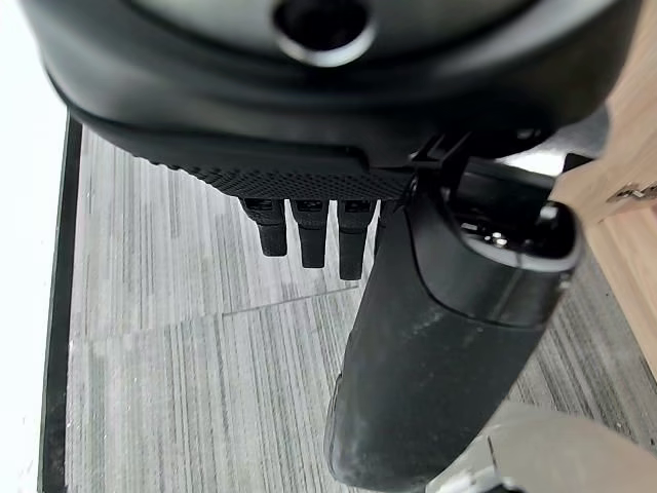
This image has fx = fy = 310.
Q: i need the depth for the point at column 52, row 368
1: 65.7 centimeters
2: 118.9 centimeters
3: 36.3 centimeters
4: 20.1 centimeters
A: 1: 65.7 centimeters
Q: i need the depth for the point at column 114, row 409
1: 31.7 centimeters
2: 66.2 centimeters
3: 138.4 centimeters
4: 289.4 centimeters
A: 2: 66.2 centimeters
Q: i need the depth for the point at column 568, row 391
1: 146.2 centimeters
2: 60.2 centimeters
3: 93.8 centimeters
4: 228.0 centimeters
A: 2: 60.2 centimeters
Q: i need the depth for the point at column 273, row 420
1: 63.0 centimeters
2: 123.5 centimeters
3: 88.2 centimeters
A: 1: 63.0 centimeters
